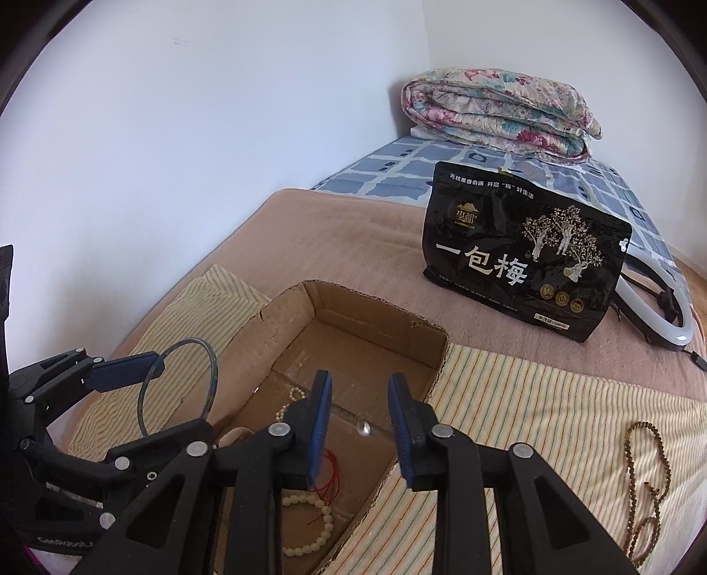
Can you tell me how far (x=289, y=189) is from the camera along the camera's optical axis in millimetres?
564

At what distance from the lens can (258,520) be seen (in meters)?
0.044

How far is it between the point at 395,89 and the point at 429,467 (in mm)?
1151

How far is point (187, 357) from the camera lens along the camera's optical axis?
29.9 centimetres

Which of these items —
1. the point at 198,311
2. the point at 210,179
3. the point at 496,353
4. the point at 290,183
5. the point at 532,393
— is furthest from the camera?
the point at 290,183

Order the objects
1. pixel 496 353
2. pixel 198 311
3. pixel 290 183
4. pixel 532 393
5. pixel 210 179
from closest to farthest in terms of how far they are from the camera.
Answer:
1. pixel 532 393
2. pixel 496 353
3. pixel 198 311
4. pixel 210 179
5. pixel 290 183

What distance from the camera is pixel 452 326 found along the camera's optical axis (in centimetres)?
29.0

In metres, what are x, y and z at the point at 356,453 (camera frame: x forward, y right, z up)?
(0.208, 0.000, -0.124)

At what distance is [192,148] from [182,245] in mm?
182

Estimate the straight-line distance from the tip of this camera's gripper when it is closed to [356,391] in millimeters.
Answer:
124

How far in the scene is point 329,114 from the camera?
59.8 centimetres

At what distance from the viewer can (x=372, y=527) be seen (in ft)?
0.539

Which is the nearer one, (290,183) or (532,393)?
(532,393)

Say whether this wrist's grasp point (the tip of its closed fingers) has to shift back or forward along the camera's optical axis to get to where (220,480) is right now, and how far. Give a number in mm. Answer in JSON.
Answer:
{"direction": "back", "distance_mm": 69}

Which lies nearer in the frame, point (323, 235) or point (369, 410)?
point (369, 410)

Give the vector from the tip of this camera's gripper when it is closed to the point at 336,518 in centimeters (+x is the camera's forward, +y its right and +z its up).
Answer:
(3.9, -1.7, -13.1)

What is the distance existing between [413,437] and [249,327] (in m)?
0.212

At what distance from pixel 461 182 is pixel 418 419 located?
0.261 m

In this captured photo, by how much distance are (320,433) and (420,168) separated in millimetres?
725

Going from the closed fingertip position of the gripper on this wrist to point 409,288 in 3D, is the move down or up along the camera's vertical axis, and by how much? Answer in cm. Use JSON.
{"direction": "up", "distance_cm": 6.0}

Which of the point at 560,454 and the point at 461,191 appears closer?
the point at 560,454

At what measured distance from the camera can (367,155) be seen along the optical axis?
81.6 centimetres

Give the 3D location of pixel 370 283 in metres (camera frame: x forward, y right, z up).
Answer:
(0.354, 0.018, 0.031)

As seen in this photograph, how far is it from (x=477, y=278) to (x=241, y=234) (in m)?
0.426

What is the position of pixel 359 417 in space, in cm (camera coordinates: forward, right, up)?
(22.9, 0.3, -9.8)

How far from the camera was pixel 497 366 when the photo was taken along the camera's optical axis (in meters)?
0.243

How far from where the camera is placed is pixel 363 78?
63.5 centimetres
